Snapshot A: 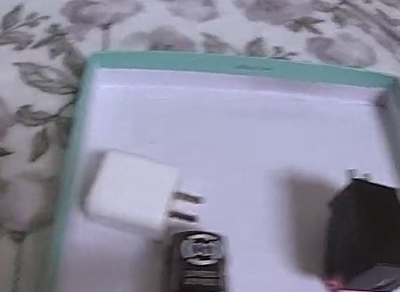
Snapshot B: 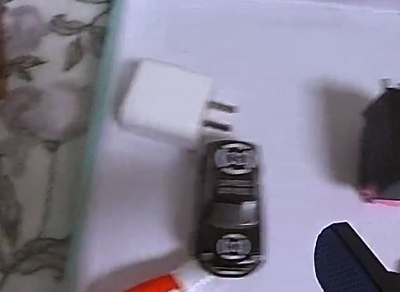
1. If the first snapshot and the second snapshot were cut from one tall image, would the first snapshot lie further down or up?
Up
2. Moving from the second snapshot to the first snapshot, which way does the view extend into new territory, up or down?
Up
